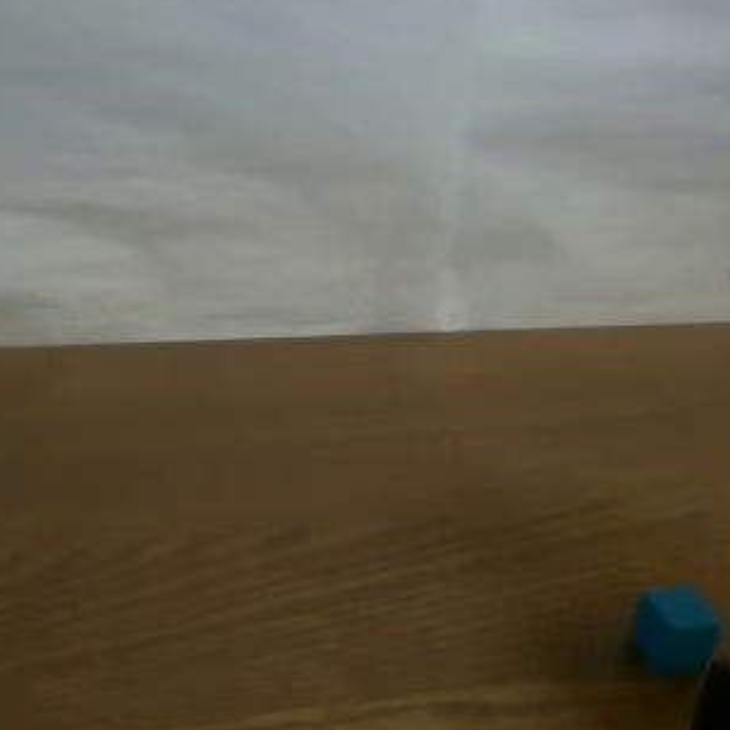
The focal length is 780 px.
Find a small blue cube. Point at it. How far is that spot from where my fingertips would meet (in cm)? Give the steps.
Where the fingertips would meet: pixel (315, 705), depth ≈ 9.6 cm
Small blue cube: pixel (678, 628), depth ≈ 33.4 cm
Ahead = object depth - fingertip depth = 33.4 - 9.6 = 23.8 cm
Right of the fingertips ≈ 15.8 cm
Down from the fingertips ≈ 5.5 cm
Total distance = √(ahead² + right² + down²) = √(23.8² + 15.8² + 5.5²) = 29.1 cm
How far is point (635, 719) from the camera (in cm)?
32.3
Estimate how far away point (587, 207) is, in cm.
66.1
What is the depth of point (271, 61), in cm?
55.6
